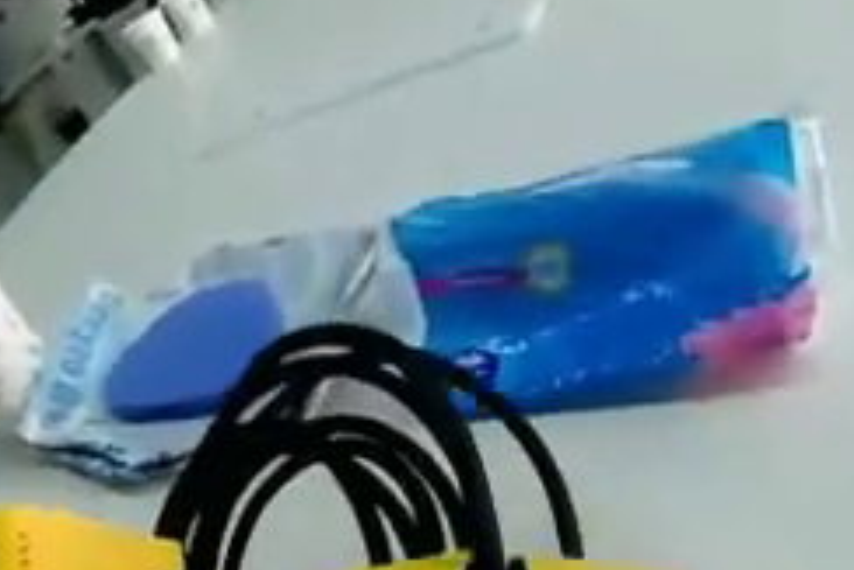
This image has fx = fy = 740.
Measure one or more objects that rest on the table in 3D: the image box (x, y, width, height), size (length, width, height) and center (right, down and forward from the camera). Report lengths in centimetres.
- blue plastic package: [388, 119, 438, 294]; [13.1, 6.2, 3.7]; [5.3, -0.2, 21.0] cm

